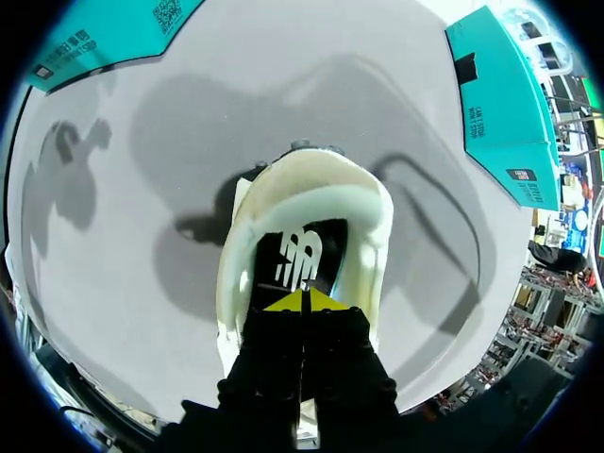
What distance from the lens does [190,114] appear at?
13.7 centimetres

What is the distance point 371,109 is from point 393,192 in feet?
0.289

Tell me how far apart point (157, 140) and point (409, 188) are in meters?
0.252

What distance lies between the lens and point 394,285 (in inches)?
7.95

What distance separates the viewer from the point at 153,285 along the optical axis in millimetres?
144

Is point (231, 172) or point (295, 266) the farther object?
point (231, 172)

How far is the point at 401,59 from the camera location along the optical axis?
0.573 feet

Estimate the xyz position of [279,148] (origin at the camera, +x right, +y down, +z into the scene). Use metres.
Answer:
(-0.022, -0.057, 0.159)

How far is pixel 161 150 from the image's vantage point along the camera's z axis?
0.135 metres

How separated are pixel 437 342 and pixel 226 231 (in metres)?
0.383

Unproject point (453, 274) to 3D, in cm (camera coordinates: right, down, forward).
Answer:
(21.8, 8.4, 23.0)

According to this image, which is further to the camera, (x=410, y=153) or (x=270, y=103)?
(x=410, y=153)

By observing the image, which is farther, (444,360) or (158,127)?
(444,360)

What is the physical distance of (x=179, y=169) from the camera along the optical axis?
142 millimetres

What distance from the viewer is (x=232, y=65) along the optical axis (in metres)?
0.139

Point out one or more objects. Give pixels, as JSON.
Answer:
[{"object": "black insole", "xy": [302, 249]}]

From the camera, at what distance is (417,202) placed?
0.644 feet

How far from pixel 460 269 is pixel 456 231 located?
0.069m
